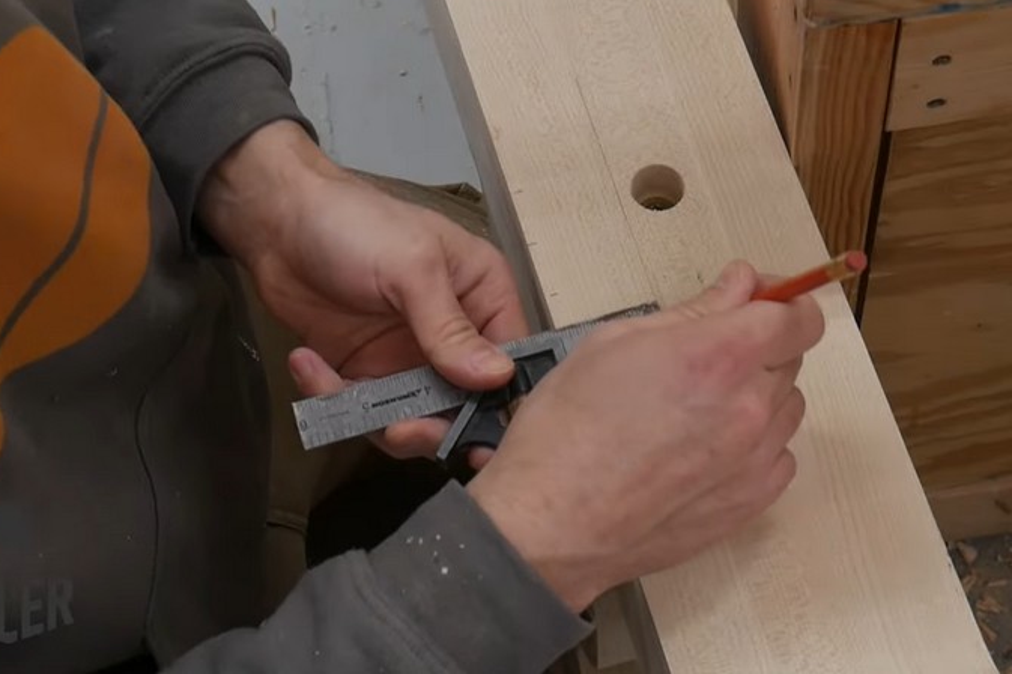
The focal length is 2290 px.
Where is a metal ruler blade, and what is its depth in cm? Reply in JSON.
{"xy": [421, 387], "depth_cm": 101.7}
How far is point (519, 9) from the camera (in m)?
1.116
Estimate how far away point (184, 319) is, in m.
1.118
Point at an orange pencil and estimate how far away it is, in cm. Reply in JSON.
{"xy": [815, 279], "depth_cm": 94.1}
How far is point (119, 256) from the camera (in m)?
1.066
